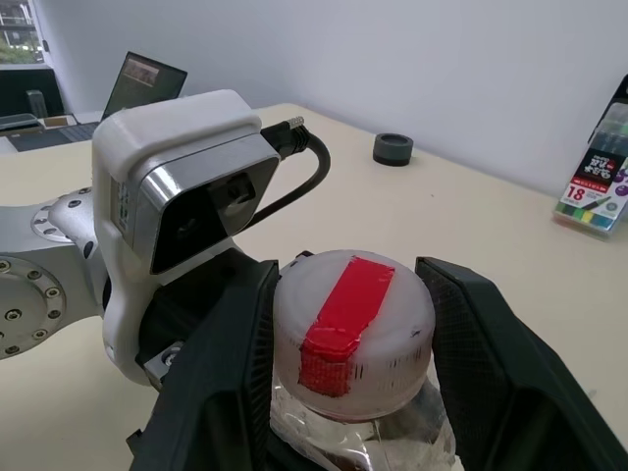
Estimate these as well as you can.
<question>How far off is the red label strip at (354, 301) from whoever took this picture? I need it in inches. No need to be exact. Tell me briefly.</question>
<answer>3 inches, roughly.</answer>
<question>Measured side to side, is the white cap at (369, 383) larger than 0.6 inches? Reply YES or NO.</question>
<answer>YES</answer>
